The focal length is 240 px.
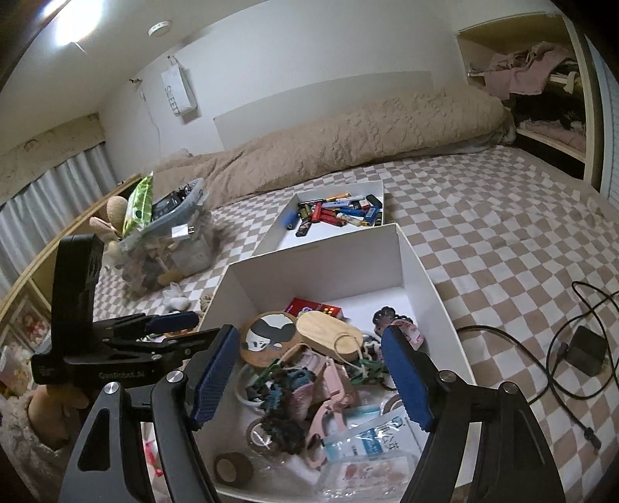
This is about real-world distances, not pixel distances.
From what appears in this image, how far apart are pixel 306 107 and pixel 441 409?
1.231m

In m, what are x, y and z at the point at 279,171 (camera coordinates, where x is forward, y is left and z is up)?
(0.889, 0.129, 0.376)

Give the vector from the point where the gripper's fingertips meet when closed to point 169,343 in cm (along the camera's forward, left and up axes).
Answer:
(1.3, 10.2, -1.8)

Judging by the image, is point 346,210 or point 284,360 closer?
point 284,360

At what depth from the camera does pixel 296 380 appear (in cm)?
24.4

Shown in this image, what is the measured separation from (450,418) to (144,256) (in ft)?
2.356

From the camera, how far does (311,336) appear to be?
0.286m

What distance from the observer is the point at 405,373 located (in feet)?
0.287

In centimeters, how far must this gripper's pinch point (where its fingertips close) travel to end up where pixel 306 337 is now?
17.0

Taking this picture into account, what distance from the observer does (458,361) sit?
149 mm

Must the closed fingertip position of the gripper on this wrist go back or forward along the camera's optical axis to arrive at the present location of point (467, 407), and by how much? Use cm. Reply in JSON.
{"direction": "back", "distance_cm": 7.2}

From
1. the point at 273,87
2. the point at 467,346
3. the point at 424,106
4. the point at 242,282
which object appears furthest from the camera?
the point at 273,87

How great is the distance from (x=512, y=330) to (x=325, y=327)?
10.31 inches

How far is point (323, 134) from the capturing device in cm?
82.0

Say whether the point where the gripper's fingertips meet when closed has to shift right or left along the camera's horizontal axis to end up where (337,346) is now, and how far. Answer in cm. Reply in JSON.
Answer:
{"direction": "right", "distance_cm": 3.0}

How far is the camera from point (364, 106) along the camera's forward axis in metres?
0.857

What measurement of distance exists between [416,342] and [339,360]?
0.094 metres

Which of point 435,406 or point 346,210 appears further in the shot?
point 346,210

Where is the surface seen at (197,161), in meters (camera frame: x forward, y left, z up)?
(1.050, 0.593, 0.541)

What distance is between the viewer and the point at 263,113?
1.002m

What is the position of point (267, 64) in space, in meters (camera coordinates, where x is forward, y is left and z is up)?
(0.841, 0.218, 0.990)

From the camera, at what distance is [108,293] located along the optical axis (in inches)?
26.80

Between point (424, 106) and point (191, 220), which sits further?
point (424, 106)

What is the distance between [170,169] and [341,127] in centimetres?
88.0

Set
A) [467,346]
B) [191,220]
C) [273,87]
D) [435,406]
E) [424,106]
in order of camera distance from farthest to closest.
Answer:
[273,87] > [424,106] > [191,220] > [467,346] > [435,406]

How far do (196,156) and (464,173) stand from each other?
122.1 cm

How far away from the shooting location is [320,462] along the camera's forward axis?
184 millimetres
